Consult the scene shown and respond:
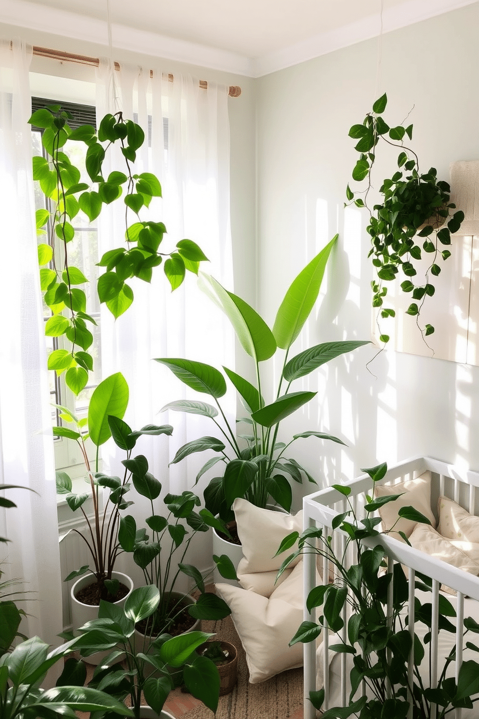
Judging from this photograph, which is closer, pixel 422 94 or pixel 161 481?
pixel 422 94

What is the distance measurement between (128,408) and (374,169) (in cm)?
144

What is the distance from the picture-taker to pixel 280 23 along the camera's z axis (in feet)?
8.28

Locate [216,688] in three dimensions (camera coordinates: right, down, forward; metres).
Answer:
(-0.06, 0.87, 1.65)

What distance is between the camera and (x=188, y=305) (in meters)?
2.87

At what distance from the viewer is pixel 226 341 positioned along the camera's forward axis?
3.01m

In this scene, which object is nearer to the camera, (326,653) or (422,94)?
(326,653)

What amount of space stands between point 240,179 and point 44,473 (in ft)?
5.57

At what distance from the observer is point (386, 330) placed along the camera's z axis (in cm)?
257

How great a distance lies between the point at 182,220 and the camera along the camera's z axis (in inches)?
109

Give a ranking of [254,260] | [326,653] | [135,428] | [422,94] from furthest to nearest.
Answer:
[254,260] → [135,428] → [422,94] → [326,653]

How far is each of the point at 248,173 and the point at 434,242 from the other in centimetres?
119

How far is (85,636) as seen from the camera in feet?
5.16

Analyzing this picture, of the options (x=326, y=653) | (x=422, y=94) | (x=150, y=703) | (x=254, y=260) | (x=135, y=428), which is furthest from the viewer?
(x=254, y=260)

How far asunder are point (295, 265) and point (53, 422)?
1.35m

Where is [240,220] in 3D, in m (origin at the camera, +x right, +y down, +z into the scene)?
(0.01, -0.70, 3.16)

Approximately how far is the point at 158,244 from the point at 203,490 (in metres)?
1.55

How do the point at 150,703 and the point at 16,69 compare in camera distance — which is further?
the point at 16,69

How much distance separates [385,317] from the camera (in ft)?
7.88

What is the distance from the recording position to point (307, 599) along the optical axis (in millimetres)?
1790

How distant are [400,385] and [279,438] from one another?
0.86 meters

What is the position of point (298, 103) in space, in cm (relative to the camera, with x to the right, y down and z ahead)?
(27, -118, 288)

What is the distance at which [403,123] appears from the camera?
7.93ft
